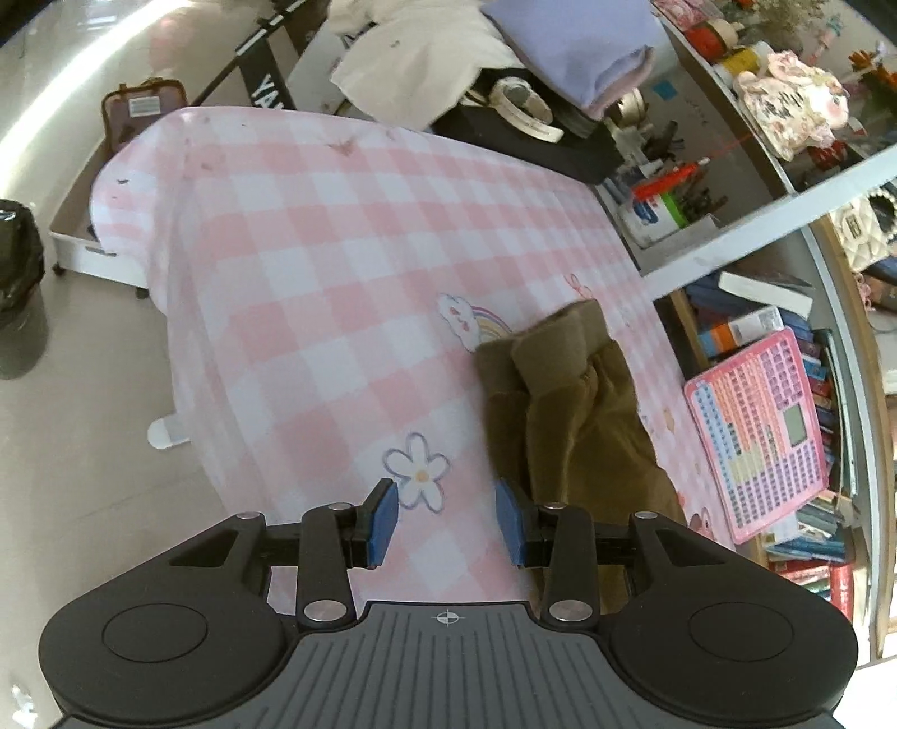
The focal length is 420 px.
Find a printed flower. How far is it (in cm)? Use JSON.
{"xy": [417, 471], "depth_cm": 19.9}
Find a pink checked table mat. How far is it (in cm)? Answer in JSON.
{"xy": [314, 280], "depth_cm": 19.3}
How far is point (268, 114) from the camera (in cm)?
20.3
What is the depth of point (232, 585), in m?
0.062
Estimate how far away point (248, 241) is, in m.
0.174
